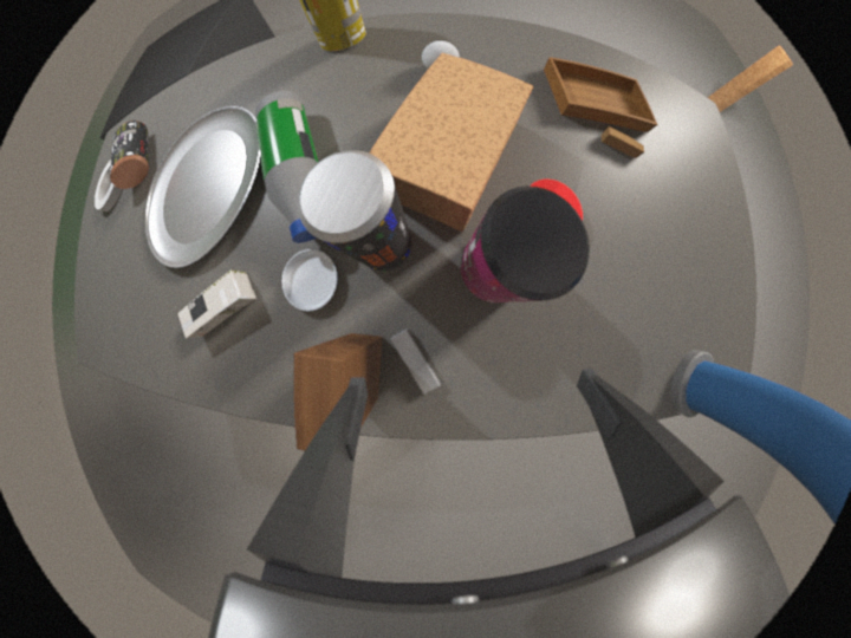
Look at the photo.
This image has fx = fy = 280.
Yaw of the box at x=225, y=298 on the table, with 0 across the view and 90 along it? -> 26°
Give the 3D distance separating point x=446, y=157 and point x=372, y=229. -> 4.1 inches
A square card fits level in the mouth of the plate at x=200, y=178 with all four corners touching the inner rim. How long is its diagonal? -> 8.9 inches
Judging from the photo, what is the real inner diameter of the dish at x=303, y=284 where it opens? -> 2.2 inches
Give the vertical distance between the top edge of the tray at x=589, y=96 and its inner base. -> 0.9 inches
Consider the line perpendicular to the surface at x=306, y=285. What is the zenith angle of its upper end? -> 0°
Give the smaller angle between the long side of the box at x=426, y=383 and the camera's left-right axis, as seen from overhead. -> 60°
